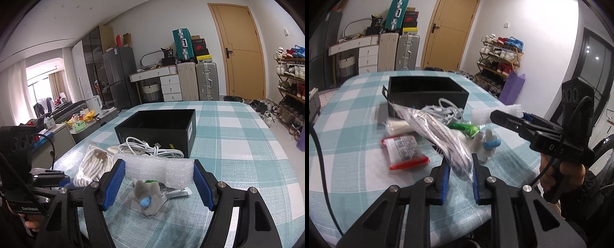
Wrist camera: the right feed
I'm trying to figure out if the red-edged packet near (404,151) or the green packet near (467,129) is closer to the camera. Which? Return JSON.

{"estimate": "red-edged packet"}

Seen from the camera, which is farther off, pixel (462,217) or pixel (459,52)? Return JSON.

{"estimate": "pixel (459,52)"}

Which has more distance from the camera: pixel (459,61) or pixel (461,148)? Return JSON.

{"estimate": "pixel (459,61)"}

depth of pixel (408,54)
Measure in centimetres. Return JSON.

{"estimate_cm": 142.8}

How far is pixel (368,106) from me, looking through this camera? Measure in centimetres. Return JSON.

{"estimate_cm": 23.8}

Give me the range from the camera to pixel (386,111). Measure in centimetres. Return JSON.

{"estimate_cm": 24.3}

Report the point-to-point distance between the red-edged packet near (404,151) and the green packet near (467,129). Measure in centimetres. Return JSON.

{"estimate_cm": 11.6}

